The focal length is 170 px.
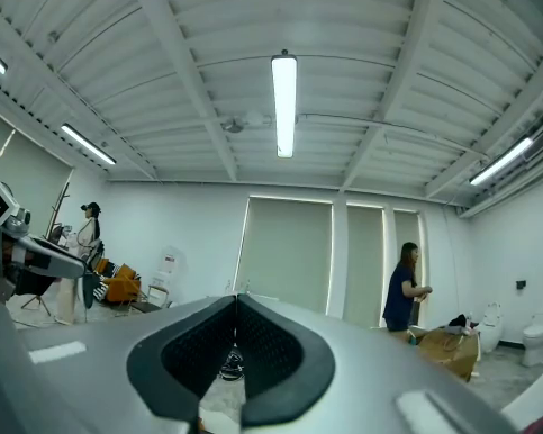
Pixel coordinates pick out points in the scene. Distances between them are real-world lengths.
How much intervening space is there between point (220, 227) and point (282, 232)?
3.539 ft

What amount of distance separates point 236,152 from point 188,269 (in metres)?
2.116

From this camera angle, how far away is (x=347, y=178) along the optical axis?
8.383 ft

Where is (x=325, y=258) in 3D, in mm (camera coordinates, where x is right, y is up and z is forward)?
(894, -668, 2790)

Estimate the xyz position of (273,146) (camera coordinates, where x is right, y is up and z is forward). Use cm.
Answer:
(5.2, 98.8, 232.1)

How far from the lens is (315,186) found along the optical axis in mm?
2835

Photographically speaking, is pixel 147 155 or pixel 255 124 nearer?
pixel 255 124

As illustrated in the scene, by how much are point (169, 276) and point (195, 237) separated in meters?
0.805

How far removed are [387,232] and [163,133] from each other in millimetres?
3976

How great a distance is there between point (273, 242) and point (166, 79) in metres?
2.700

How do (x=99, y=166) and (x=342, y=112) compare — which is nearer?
(x=342, y=112)

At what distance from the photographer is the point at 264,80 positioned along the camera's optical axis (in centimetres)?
138.2

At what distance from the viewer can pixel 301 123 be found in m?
1.888

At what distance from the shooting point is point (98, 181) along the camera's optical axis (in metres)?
3.002

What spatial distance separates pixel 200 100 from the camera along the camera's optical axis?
1.391 m

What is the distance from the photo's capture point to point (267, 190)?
3.131 m

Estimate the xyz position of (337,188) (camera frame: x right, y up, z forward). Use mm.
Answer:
(1111, 468, 2820)

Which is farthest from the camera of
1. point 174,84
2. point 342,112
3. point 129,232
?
point 129,232

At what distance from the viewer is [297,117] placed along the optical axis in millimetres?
1589

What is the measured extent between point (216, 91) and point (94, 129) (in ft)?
7.672

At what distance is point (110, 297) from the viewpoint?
6.074 ft

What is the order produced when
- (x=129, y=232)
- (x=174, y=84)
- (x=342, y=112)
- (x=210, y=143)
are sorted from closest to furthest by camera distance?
1. (x=174, y=84)
2. (x=342, y=112)
3. (x=210, y=143)
4. (x=129, y=232)
